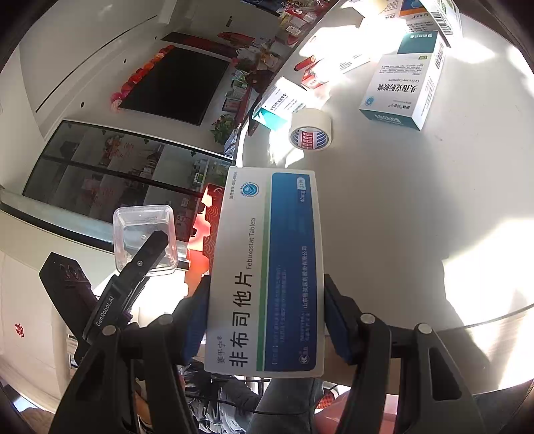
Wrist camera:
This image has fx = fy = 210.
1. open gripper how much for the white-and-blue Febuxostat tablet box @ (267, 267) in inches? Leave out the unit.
2.4
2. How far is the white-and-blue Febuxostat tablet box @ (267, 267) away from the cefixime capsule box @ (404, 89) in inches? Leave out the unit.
7.2
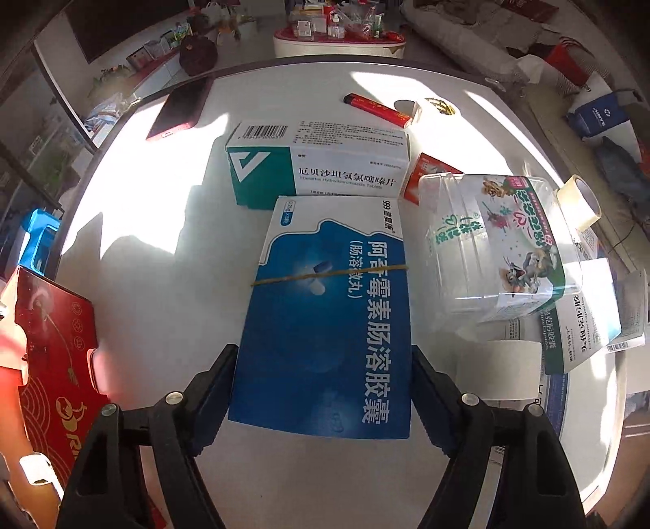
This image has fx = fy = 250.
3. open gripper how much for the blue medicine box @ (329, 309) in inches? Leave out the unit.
2.8
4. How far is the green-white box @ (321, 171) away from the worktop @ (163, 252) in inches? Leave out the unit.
4.9
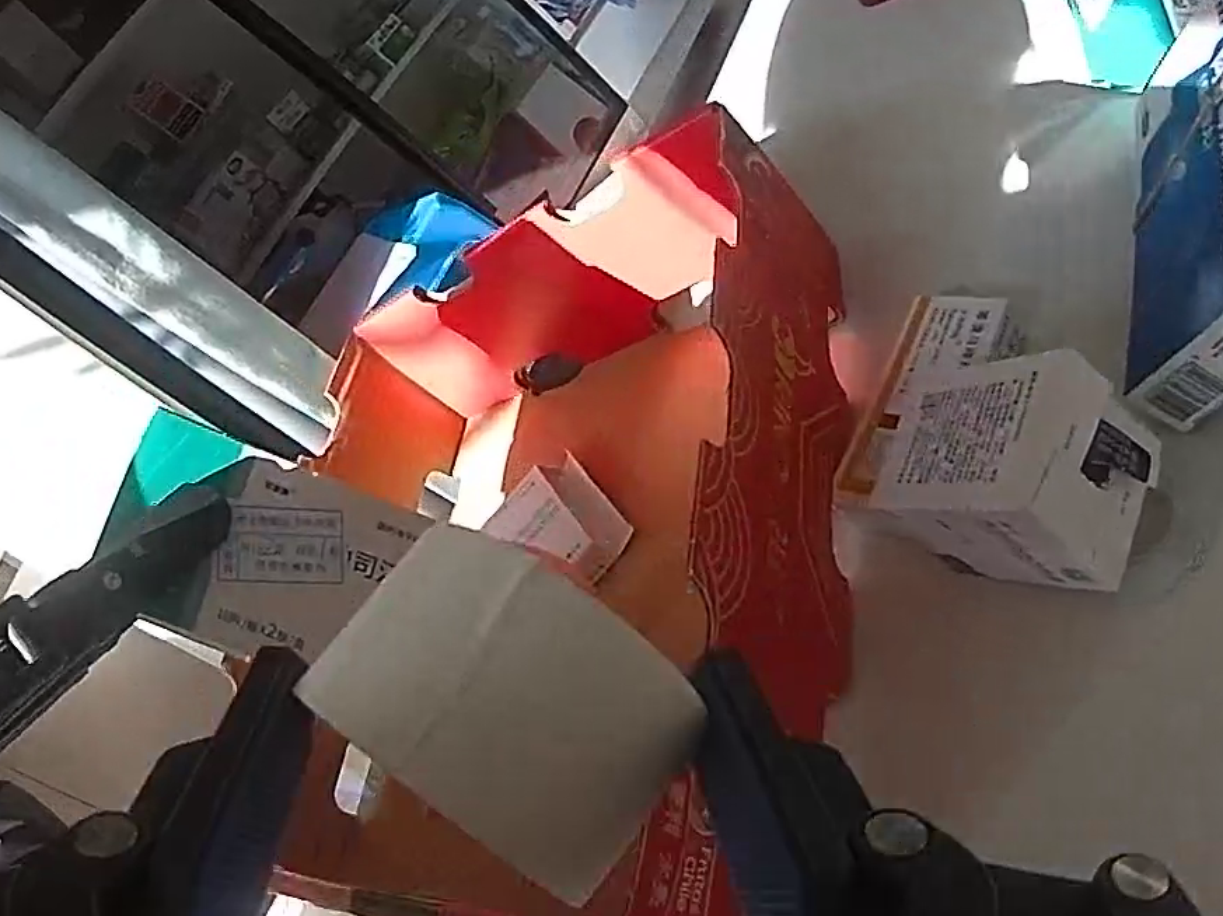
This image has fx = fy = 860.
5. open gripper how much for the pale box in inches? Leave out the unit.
1.2
